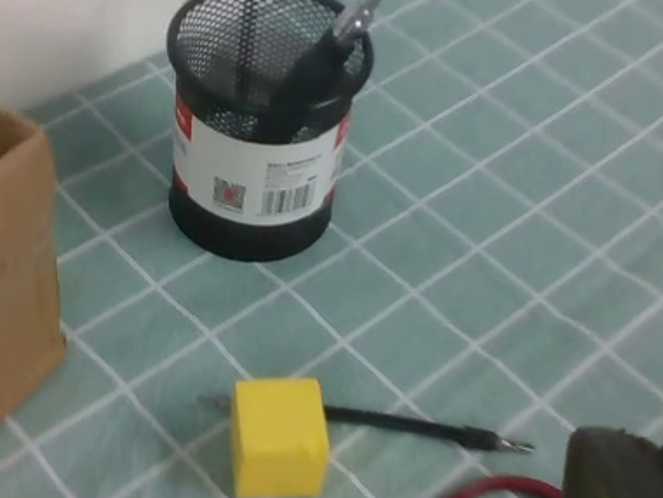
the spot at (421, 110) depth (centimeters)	60.6
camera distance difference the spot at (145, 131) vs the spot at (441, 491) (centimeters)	12.1
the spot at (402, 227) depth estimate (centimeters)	54.3
